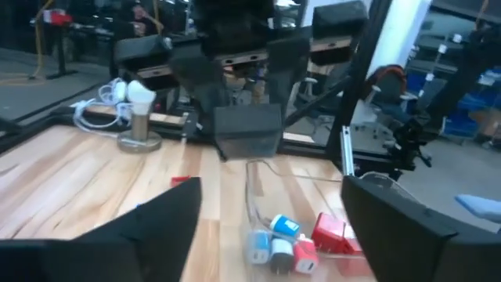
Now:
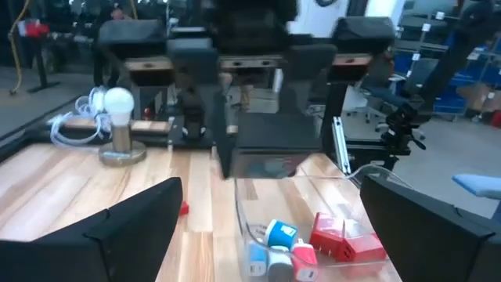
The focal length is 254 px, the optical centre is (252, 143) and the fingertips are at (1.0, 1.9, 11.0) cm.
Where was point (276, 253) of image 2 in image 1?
[280, 242]
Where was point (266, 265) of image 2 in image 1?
[269, 254]
